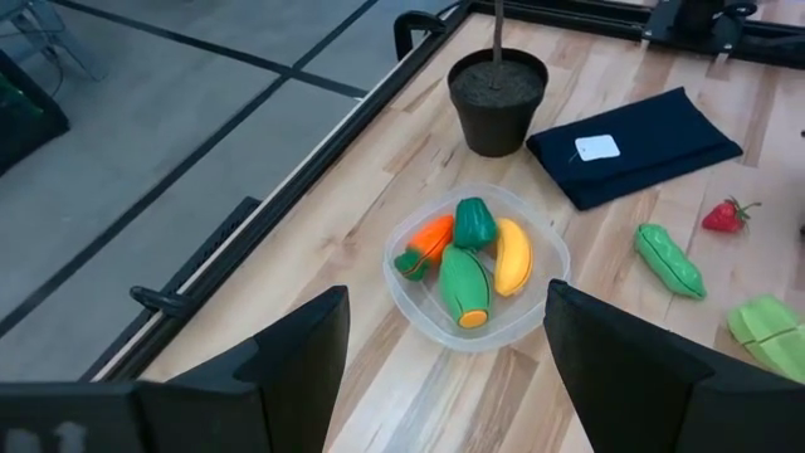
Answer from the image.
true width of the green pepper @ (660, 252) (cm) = 3.3
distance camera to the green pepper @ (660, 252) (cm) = 41.6
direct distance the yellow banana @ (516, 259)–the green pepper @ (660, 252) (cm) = 14.9
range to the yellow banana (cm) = 42.2
